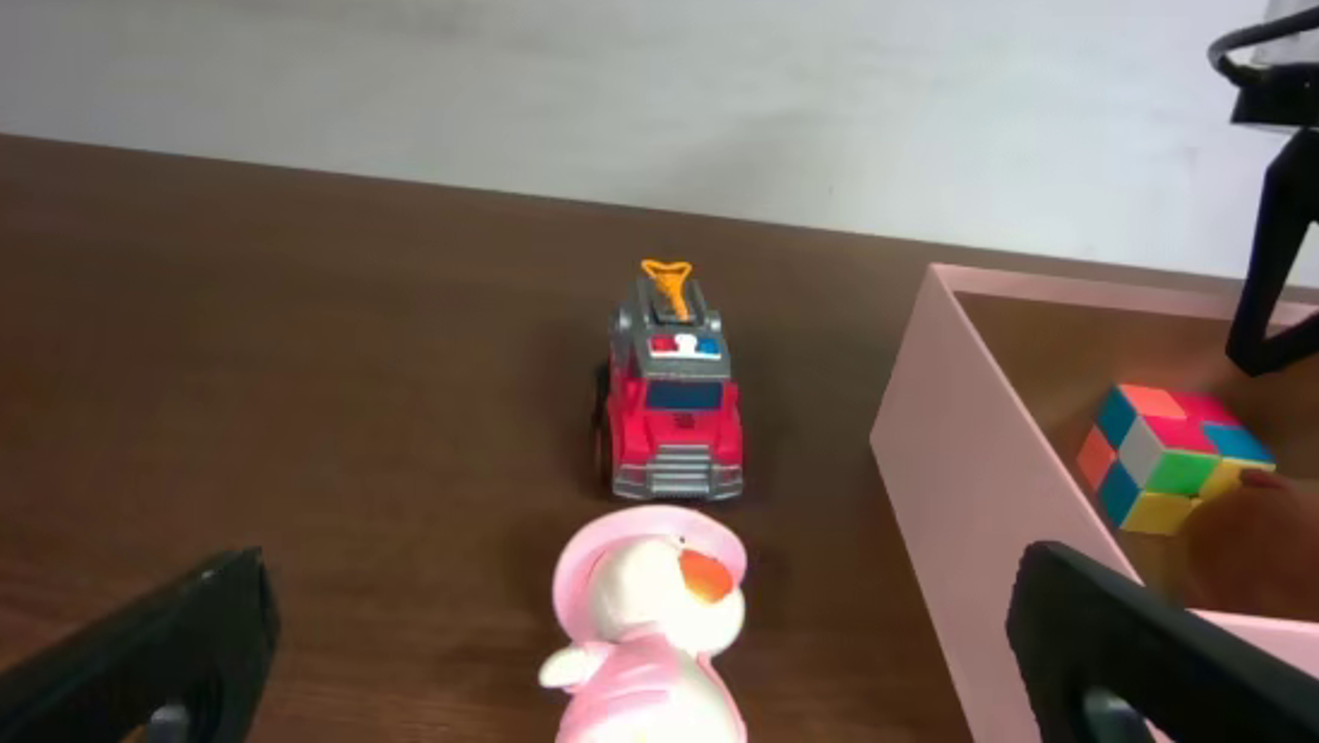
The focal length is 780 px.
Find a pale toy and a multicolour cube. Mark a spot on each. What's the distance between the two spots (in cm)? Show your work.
Pale toy: at (654, 561), depth ≈ 25.2 cm
Multicolour cube: at (1166, 453), depth ≈ 34.0 cm
Difference in the image plane ≈ 22.7 cm
Depth difference = 34.0 − 25.2 = 8.8 cm
Total distance = √(difference in the image plane² + depth difference²) = √(22.7² + 8.8²) = 24.3 cm
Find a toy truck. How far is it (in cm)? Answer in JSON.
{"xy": [664, 405], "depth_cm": 31.8}
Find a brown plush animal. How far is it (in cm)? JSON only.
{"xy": [1296, 547], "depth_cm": 30.4}
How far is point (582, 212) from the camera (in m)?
0.611
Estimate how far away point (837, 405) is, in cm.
42.5
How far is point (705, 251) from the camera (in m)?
0.574
